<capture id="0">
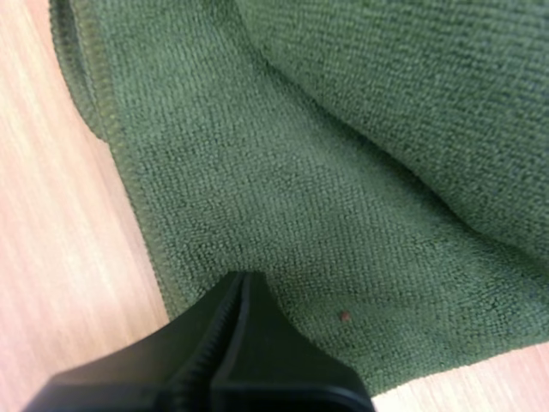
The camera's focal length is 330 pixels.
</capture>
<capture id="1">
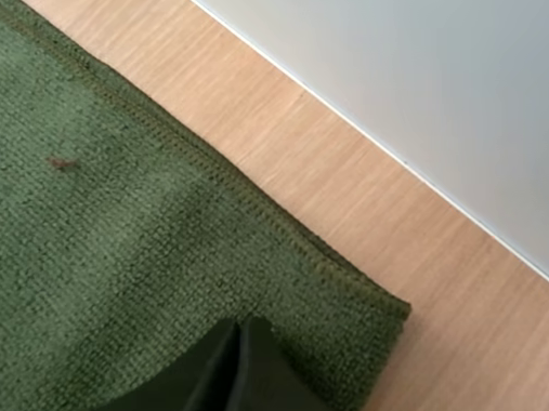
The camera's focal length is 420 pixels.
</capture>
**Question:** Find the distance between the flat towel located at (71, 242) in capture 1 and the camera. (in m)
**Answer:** 0.133m from the camera.

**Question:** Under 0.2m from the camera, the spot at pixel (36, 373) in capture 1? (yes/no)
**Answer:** yes

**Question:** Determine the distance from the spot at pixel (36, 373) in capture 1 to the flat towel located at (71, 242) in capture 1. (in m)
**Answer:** It comes to 0.039m.

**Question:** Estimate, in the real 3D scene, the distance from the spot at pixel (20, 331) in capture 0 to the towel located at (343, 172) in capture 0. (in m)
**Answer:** Roughly 0.121m.

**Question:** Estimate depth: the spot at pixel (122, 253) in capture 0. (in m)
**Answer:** About 0.113m.

